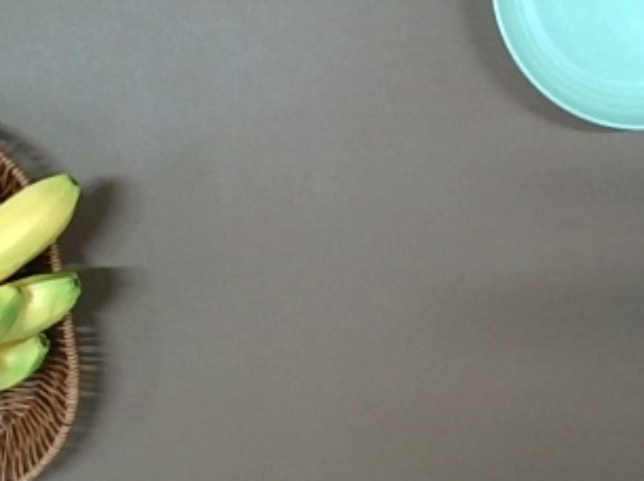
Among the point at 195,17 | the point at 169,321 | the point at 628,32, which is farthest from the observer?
the point at 169,321

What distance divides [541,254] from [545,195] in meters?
0.04

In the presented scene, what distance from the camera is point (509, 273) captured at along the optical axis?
0.57m

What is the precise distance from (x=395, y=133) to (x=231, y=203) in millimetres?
125

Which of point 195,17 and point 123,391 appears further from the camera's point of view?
point 123,391

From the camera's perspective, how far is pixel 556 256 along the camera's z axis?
561mm

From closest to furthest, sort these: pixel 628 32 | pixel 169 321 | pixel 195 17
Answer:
pixel 628 32 < pixel 195 17 < pixel 169 321

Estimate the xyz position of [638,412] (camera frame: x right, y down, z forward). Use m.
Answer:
(0.229, 0.124, 0.573)

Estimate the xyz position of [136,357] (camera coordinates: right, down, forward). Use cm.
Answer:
(-13.2, 8.4, 60.7)

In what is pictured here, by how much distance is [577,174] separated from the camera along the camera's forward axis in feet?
1.80

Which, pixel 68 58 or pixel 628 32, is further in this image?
pixel 68 58

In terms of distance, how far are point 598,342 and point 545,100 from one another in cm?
17.6

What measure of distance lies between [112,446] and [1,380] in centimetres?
10.1

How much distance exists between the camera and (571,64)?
0.53 metres

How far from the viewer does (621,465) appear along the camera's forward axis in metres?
0.58

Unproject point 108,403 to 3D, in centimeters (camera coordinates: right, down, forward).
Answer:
(-15.4, 11.9, 61.6)

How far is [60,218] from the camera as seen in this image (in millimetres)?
536

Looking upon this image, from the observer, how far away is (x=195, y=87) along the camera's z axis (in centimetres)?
57.0

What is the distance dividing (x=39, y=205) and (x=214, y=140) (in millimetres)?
121

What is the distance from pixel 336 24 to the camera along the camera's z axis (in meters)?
0.55

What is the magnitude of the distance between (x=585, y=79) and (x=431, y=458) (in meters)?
0.29

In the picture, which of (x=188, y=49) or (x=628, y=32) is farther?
(x=188, y=49)

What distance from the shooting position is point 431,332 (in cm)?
58.0
